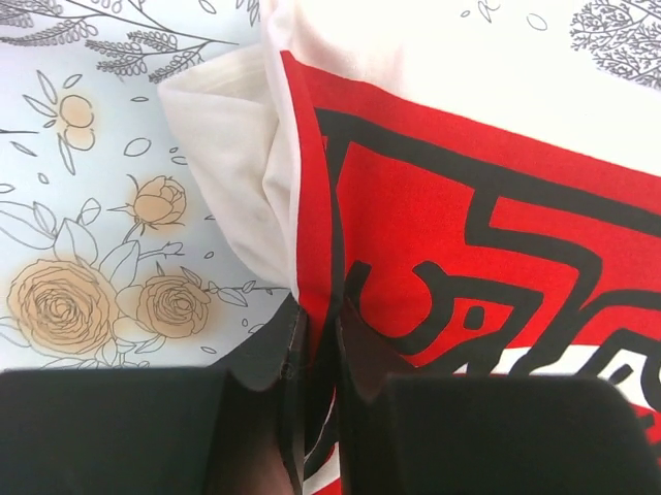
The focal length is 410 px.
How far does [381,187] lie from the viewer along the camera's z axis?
0.444ft

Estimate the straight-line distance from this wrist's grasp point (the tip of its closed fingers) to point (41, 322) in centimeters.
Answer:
10.5

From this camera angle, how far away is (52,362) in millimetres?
157

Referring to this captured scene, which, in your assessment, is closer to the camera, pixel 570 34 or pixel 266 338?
pixel 266 338

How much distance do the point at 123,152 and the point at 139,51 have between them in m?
0.03

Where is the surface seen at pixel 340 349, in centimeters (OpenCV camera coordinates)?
(0.4, 2.3, 9.4)

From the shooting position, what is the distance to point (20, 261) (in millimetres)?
144

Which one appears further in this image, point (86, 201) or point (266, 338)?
point (86, 201)

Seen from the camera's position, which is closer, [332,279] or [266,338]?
[266,338]

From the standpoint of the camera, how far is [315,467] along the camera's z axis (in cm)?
14.3

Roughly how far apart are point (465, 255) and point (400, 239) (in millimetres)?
24

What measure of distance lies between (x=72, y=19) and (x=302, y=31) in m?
0.07

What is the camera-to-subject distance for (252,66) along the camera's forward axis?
0.13 metres

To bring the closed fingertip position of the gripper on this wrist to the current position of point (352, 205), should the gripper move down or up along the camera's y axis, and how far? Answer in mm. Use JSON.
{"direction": "up", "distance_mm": 33}

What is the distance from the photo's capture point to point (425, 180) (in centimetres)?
13.5

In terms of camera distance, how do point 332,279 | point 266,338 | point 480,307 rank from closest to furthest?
1. point 266,338
2. point 332,279
3. point 480,307

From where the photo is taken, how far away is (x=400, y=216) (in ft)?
0.45

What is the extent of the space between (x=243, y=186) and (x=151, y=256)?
44 millimetres

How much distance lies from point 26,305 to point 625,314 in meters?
0.22

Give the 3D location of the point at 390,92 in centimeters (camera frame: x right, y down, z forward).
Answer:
(2.3, -5.2, 13.3)

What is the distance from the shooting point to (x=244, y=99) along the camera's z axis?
0.13m

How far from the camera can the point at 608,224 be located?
14.3 centimetres

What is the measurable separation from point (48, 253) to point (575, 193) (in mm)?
189

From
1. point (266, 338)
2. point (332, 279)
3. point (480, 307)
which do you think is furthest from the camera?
point (480, 307)

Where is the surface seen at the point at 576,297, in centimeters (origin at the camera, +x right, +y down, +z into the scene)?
(9.2, 1.7, 14.6)

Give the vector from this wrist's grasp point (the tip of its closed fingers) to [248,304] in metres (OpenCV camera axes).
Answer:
(-0.027, 0.002, 0.004)

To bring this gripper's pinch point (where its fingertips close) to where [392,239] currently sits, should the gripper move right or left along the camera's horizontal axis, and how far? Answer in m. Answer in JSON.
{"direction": "right", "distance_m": 0.025}
